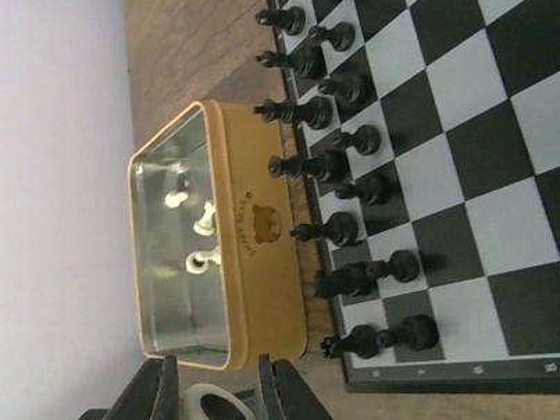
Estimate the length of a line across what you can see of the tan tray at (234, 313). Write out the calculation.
Real size ≈ 18.2 cm
Edge pixels: (194, 103), (228, 369)
Apparent size = √((228 - 194)² + (369 - 103)²) = 268 px
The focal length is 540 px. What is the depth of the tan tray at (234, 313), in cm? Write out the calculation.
Depth = focal length × real size / apparent size = 540 × 18.2 / 268 = 36.7 cm
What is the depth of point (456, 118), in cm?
22.9
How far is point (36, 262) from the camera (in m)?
0.670
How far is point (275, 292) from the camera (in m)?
0.353
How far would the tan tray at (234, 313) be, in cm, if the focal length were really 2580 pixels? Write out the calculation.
Depth = focal length × real size / apparent size = 2580 × 18.2 / 268 = 175.2 cm
